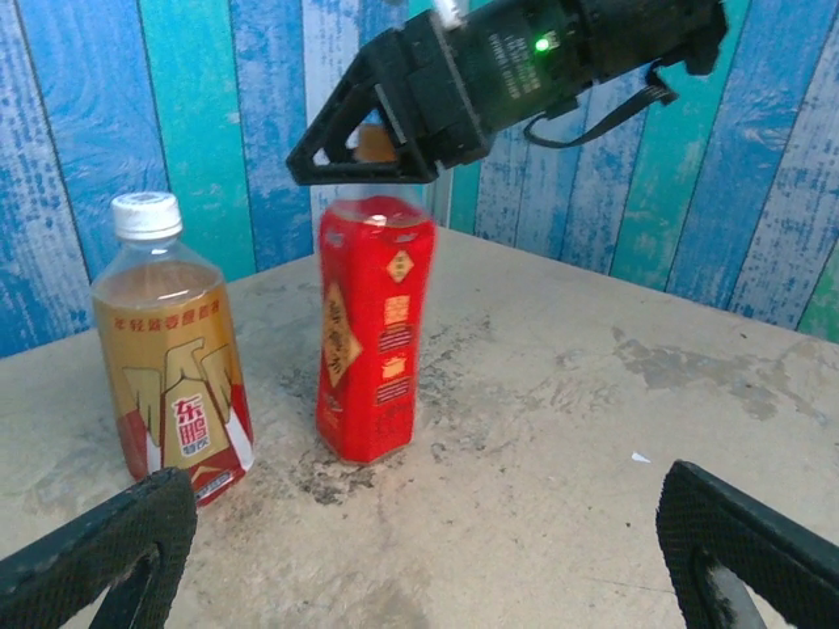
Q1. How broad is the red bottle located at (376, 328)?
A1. The red bottle located at (376, 328): about 6.3cm.

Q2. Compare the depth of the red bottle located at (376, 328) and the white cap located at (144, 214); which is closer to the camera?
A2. That's the white cap.

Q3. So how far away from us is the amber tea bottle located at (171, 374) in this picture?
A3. Around 26.6cm.

